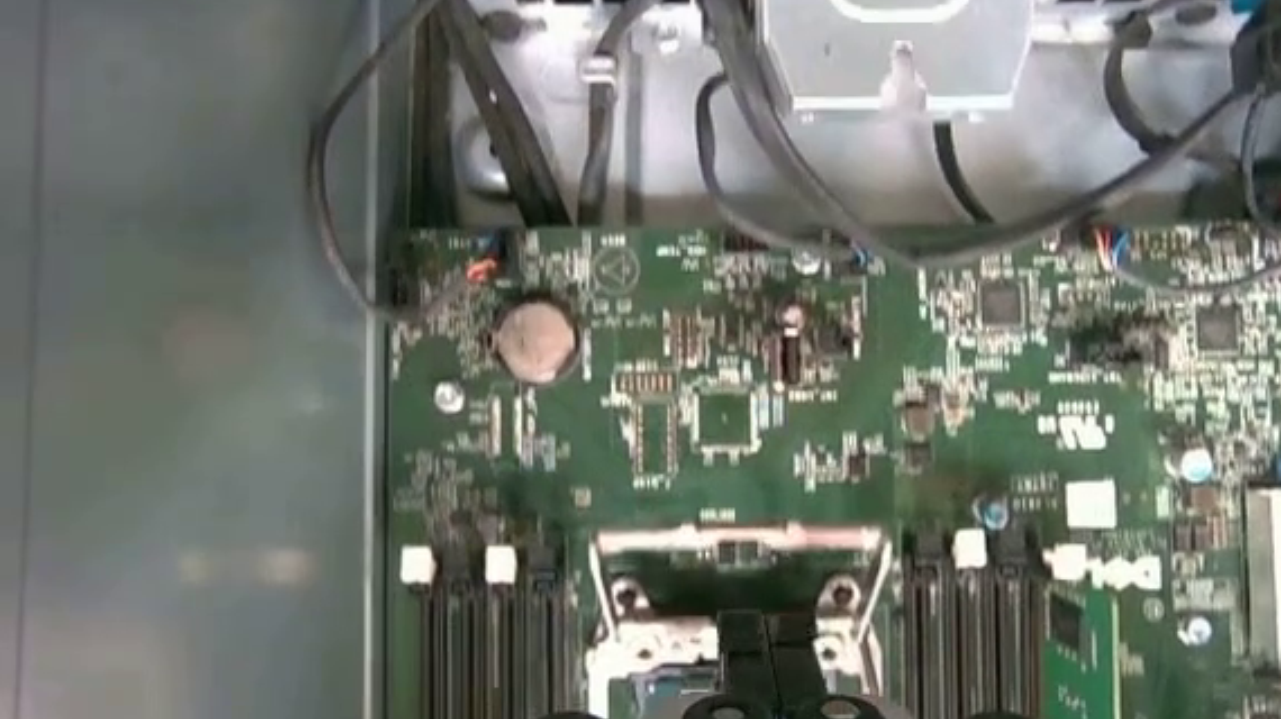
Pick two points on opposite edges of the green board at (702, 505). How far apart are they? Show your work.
Physical span ≈ 22.5 cm
Opposite edges: (392, 500), (1246, 514)
Span in pixels = √((1246 − 392)² + (514 − 500)²) = 854 px
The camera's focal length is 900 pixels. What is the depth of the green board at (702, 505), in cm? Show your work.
Distance = focal length × physical span ÷ span in pixels = 900 × 22.5 ÷ 854 = 23.7 cm
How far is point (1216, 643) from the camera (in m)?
0.232
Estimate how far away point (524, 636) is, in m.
0.227
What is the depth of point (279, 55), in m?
0.182
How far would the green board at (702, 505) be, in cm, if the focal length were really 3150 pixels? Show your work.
Distance = focal length × physical span ÷ span in pixels = 3150 × 22.5 ÷ 854 = 83.0 cm
